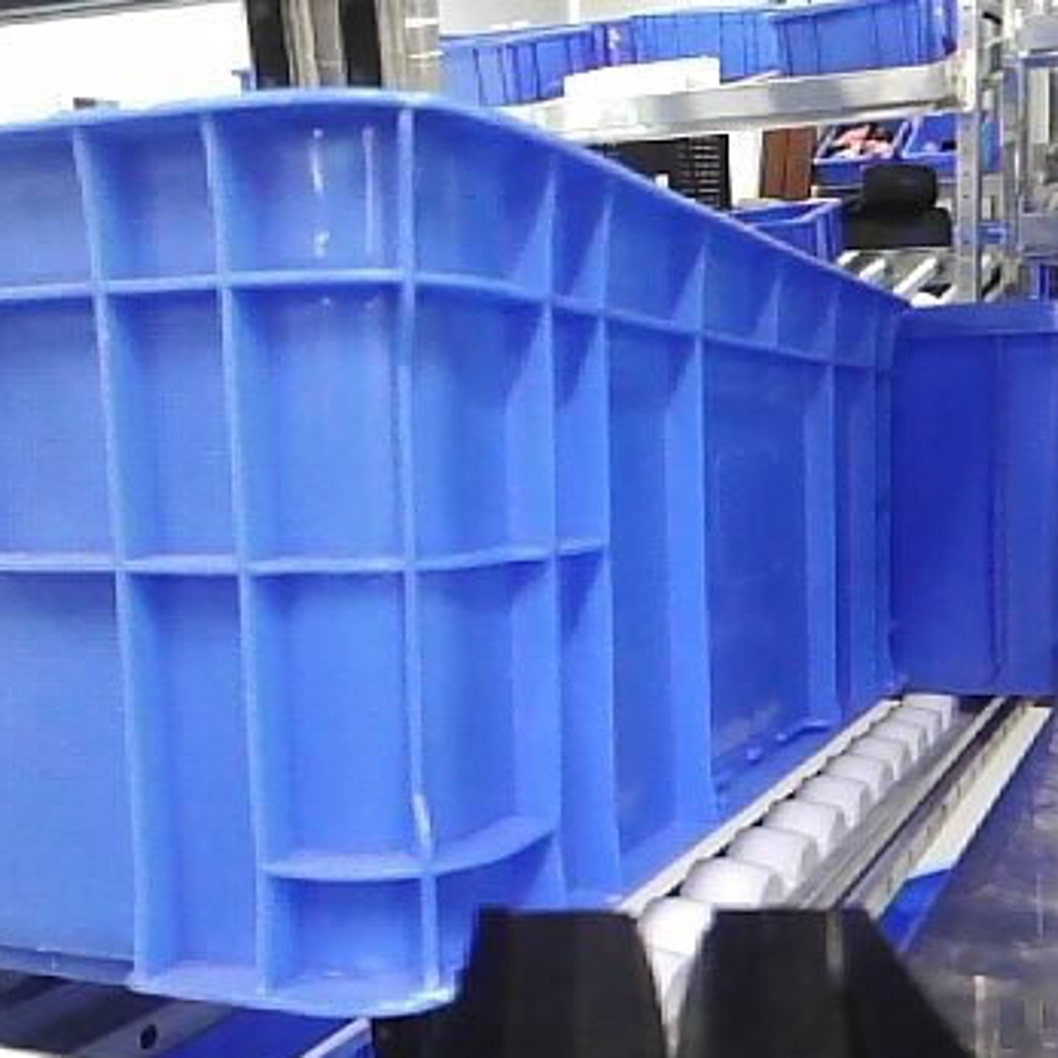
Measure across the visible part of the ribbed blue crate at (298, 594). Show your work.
Actual size ≈ 16.2 cm
Edge pixels: (298, 96), (298, 1010)
Size in pixels = 1010 − 96 = 914 px
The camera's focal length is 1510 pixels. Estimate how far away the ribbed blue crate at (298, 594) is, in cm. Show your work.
Depth = focal length × actual size ÷ size in pixels = 1510 × 16.2 ÷ 914 = 26.8 cm
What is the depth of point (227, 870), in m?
0.290
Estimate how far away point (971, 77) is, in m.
2.572
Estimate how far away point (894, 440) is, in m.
0.647
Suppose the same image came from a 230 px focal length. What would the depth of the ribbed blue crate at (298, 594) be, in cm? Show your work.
Depth = focal length × actual size ÷ size in pixels = 230 × 16.2 ÷ 914 = 4.1 cm
